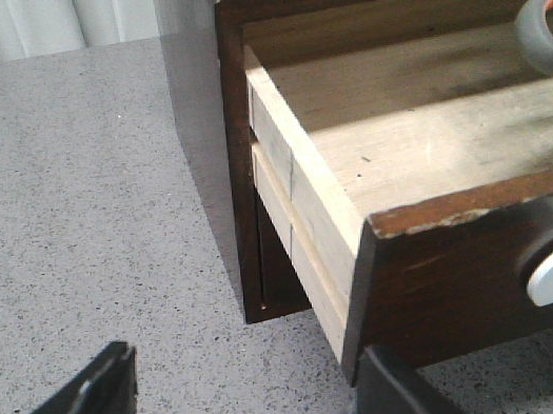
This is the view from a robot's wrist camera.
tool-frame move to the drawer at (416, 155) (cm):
right: 9.4; up: 1.2; forward: 17.8
